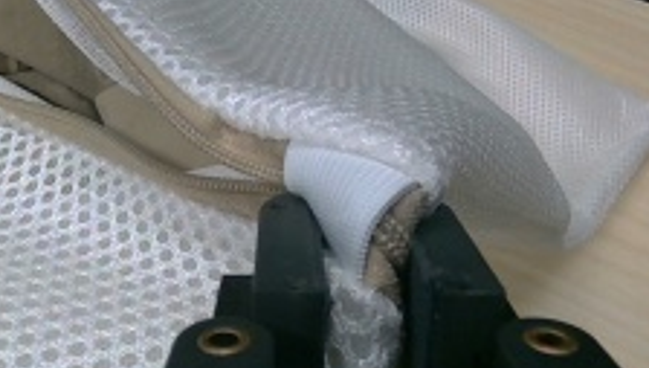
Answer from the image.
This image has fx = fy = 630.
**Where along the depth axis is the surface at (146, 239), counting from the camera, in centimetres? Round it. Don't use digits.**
Fifteen centimetres

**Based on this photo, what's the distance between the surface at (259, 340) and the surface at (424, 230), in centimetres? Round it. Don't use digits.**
Three centimetres

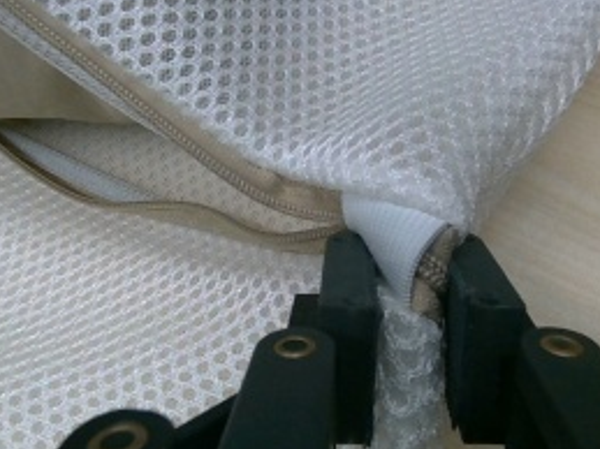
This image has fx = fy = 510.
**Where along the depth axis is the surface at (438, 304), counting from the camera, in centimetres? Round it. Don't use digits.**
Nine centimetres

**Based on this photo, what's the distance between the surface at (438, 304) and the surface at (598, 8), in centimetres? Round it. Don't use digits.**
Nine centimetres

